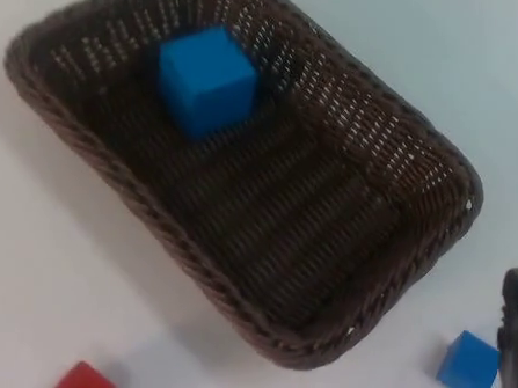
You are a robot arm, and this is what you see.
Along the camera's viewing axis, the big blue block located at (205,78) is 0.48 m out.
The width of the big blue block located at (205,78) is 0.07 m.
